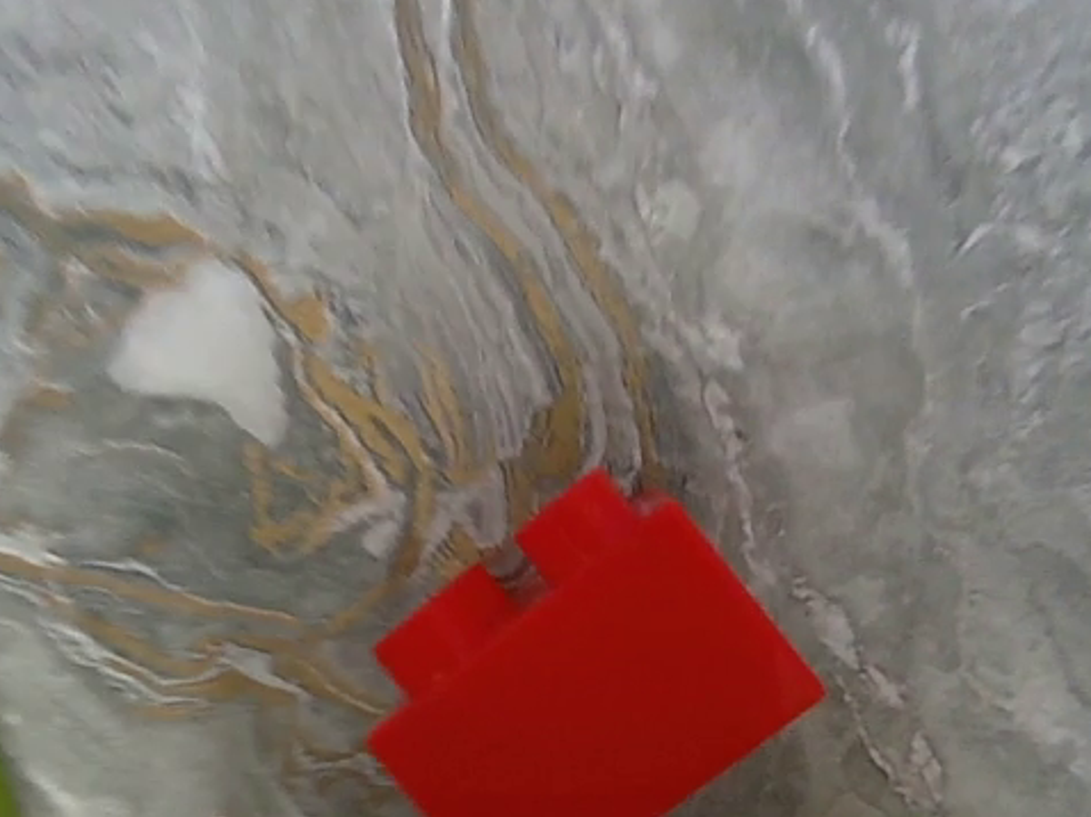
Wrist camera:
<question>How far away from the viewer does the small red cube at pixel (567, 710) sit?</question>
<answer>7.0 centimetres</answer>
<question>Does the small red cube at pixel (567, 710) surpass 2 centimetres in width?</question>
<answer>Yes</answer>
